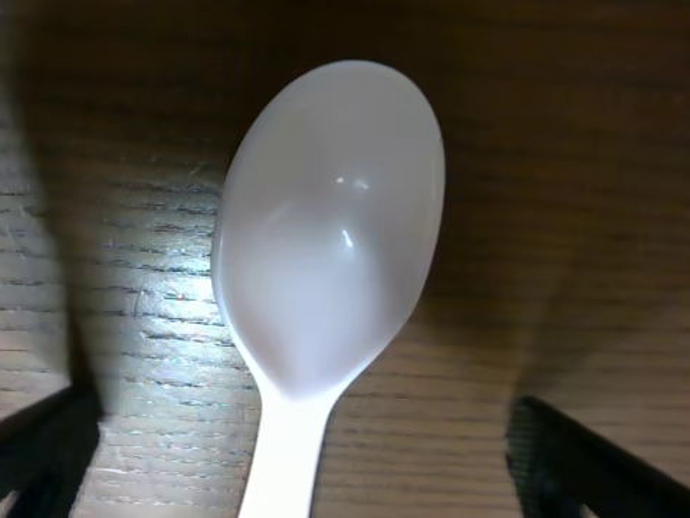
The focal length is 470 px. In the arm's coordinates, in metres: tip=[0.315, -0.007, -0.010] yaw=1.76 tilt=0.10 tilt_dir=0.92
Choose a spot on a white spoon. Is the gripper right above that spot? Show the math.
White spoon: at (329, 246)
Where the gripper would land: (298, 428)
Offset right in the image ≈ 0.003 m
Offset up in the image ≈ 0.044 m
Image right, in the arm's axes = (cos(yaw), sin(yaw)) = (cos(1.76), sin(1.76)) = (-0.188, 0.982)
Image up, in the arm's axes = (-sin(yaw), cos(yaw)) = (-0.982, -0.188)
Move = offset right × image right + offset up × image up = 0.003 × (-0.188, 0.982) + 0.044 × (-0.982, -0.188) = (-0.044, -0.005) m
Goal = tip + move = (0.315, -0.007) + (-0.044, -0.005) = (0.271, -0.012) m
Length of the move = √((-0.044)² + (-0.005)²) = 0.044 m
Lined up (within 0.02 m)? 0.044 ≥ 0.02, so no
